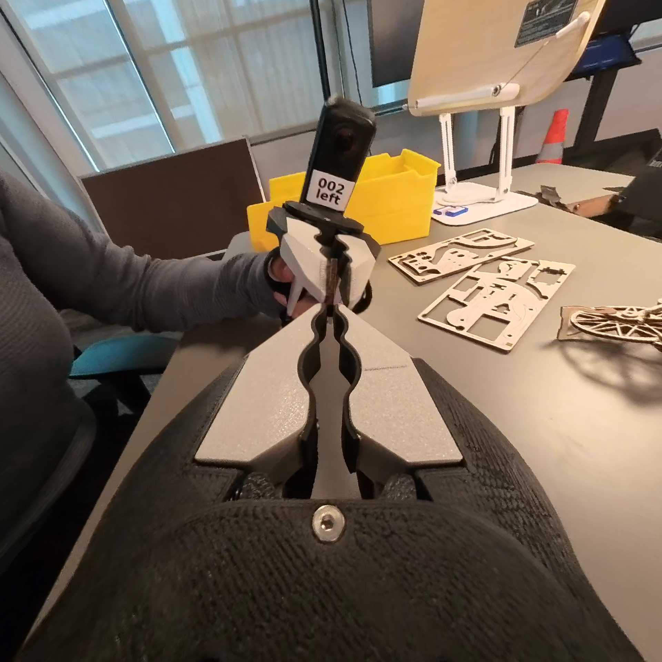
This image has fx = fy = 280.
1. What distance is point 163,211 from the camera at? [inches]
It's roughly 99.8 in from the lens.
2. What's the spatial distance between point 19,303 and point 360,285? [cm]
They're about 30.4 cm apart.
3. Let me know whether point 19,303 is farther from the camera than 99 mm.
yep
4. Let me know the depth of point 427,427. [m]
It's 0.072 m away.
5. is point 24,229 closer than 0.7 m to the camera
yep
